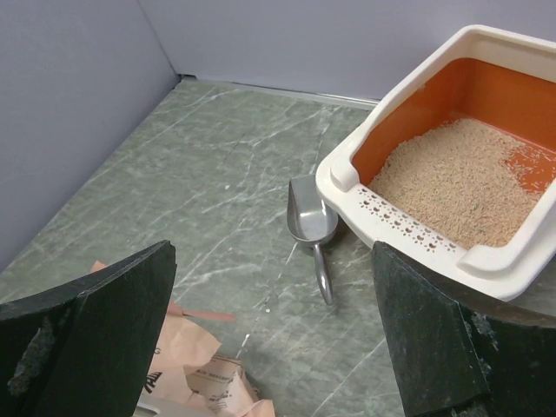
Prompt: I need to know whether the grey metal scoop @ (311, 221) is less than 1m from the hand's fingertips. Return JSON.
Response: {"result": true}

